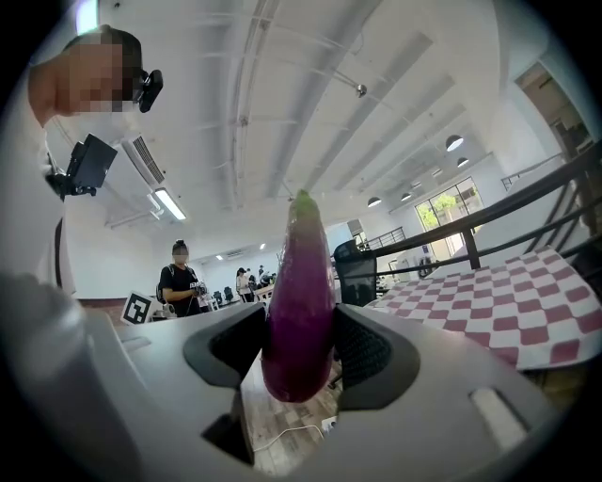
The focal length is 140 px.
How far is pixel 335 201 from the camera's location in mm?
5843

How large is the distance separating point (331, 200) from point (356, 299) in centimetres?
513.8

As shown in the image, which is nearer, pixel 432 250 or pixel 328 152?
pixel 328 152

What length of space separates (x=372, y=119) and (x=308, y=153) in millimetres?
1892

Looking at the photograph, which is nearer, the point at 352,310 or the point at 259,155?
the point at 352,310

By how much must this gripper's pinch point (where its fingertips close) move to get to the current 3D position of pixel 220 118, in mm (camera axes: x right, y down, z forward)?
(-1323, -2017, 1656)

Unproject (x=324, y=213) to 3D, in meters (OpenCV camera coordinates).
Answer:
(0.971, -0.945, 5.633)

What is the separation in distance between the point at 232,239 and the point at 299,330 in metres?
4.580

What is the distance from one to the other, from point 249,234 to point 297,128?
10.654 feet

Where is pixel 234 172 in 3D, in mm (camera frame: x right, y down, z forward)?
(-1506, -1456, 2914)

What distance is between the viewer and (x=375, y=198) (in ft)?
14.961

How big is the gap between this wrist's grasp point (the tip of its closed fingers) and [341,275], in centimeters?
141.5

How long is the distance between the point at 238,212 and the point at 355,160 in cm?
424.0

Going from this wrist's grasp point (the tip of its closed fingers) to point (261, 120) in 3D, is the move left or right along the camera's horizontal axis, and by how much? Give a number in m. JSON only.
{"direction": "left", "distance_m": 0.726}

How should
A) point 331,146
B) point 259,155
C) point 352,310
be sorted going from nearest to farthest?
point 352,310 < point 259,155 < point 331,146

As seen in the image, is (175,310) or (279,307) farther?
(175,310)

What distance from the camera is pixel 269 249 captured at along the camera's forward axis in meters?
5.892

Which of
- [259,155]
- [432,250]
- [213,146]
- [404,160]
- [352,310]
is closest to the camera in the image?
[352,310]

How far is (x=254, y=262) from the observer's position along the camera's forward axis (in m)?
5.682

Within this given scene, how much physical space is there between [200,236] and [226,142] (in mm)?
2959

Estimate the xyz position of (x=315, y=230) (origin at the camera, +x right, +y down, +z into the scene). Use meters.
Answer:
(0.012, -0.005, 0.112)

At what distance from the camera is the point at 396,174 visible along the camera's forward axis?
499.8 centimetres

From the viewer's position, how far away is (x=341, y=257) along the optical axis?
1.377m

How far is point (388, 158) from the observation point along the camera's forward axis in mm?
4200

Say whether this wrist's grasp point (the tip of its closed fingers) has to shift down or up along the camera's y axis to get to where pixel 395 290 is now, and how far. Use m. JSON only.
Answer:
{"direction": "down", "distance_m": 0.317}

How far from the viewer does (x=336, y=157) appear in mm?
3919

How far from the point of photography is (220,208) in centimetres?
418.9
